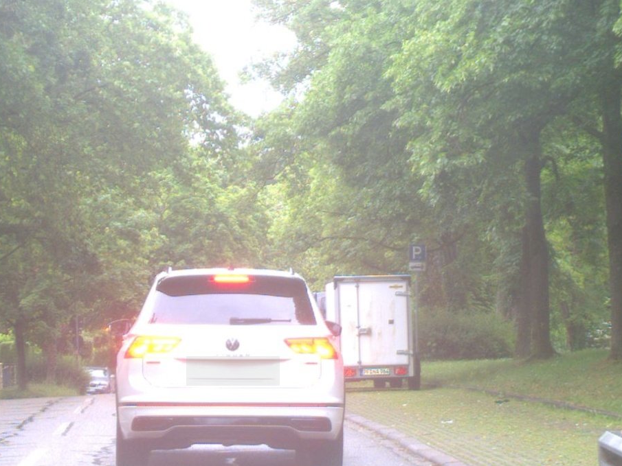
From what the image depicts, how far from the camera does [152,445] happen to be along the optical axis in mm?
17975

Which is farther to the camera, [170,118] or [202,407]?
[170,118]

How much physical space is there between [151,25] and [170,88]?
6.61 feet

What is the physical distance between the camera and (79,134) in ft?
199

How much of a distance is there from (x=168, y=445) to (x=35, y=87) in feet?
108

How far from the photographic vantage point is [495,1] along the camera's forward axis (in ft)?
93.5

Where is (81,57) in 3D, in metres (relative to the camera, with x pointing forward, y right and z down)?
(45.95, -4.46, -3.40)

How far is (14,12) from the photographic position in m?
44.5

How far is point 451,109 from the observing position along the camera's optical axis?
91.4 ft

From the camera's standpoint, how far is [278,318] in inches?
698

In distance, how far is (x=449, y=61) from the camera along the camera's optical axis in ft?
91.7

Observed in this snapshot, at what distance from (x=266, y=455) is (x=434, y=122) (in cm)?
1089

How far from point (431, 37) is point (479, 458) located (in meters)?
14.7

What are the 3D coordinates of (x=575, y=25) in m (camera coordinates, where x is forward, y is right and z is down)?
(27.63, 3.10, -2.42)

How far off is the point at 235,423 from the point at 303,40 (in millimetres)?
50096

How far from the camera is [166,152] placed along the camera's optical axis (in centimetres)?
5208

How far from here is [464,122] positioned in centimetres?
2784

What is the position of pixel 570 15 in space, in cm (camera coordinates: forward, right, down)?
(2759, 303, -253)

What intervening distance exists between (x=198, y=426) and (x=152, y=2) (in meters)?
36.0
